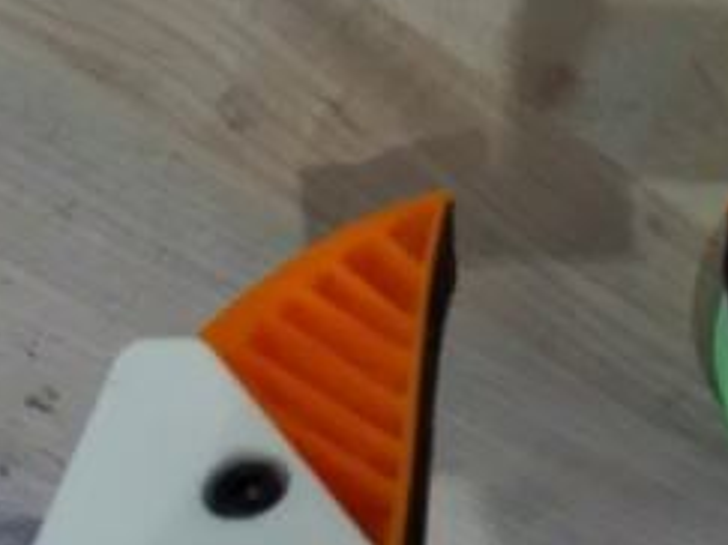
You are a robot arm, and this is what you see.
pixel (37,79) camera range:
9.3 inches
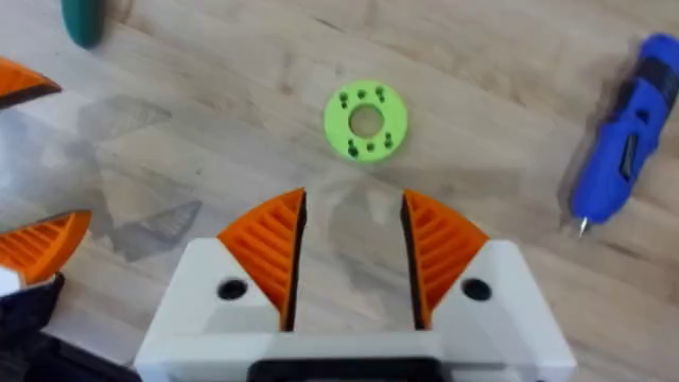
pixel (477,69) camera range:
17.0 inches
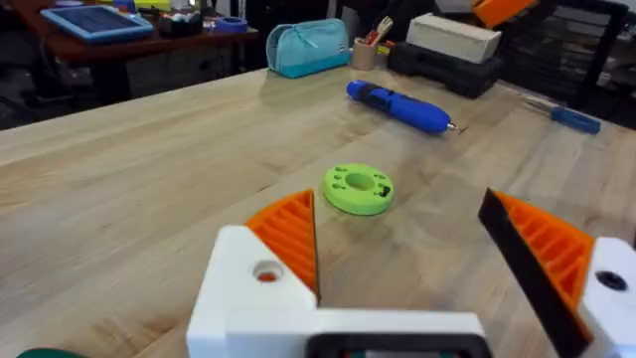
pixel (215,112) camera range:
24.0 inches
